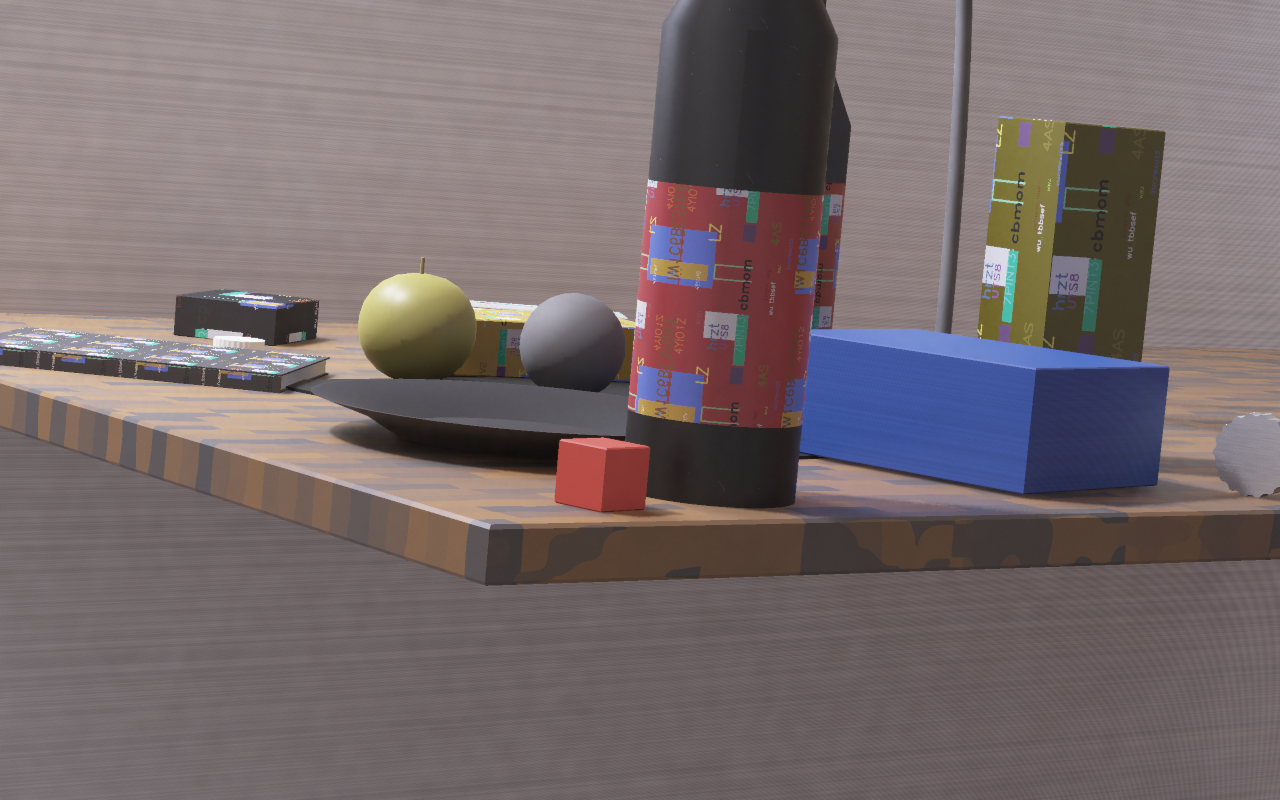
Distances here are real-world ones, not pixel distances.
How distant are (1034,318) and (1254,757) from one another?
54.49 inches

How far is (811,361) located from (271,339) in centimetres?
52.4

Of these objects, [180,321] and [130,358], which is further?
[180,321]

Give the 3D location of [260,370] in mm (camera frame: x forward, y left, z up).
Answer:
(1838, 228, 18)

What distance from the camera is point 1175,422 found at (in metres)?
2.149

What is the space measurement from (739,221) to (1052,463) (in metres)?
0.273

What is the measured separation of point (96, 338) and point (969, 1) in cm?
66.9

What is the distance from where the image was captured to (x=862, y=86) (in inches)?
104.06

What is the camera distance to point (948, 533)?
1.536 metres

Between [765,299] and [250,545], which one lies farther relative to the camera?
[250,545]

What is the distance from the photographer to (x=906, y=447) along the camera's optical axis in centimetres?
168.6

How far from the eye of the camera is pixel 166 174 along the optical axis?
2251 mm

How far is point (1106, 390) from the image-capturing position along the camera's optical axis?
1.681m

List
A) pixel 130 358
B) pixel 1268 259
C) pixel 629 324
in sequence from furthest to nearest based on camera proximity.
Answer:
1. pixel 1268 259
2. pixel 629 324
3. pixel 130 358

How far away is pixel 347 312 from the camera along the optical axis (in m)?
2.360

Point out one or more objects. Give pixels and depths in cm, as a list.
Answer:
- box (1071,236): 179.9 cm

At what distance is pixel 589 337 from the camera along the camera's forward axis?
1886 millimetres

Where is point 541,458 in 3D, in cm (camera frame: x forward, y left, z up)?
(160.4, 5.2, -3.1)
